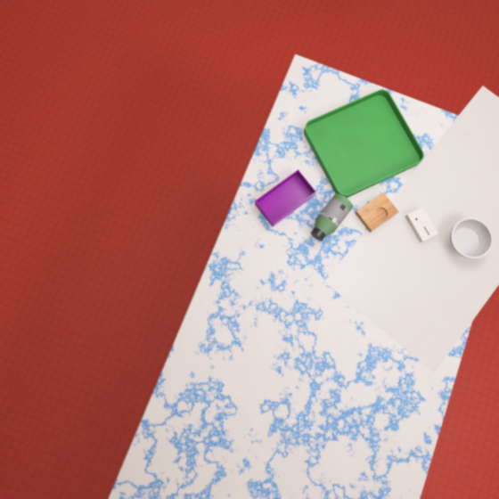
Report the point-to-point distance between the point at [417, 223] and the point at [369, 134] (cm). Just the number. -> 22.4
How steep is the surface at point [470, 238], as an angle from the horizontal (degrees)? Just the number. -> 0
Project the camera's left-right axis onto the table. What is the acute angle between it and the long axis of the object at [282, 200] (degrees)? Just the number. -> 37
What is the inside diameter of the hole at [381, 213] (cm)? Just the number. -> 2.7
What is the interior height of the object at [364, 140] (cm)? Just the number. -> 2.1
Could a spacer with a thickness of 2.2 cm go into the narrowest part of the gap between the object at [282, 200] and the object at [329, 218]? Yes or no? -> yes
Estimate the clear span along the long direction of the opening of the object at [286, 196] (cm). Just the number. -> 11.2
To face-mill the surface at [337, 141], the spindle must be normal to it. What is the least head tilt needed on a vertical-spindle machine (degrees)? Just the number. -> 0
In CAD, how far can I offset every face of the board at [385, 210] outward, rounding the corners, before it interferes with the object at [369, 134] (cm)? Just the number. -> 2.4
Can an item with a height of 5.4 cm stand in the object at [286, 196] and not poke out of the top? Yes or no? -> no
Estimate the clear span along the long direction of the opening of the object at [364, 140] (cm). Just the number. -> 20.4
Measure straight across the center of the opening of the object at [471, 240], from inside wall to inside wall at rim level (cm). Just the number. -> 7.9
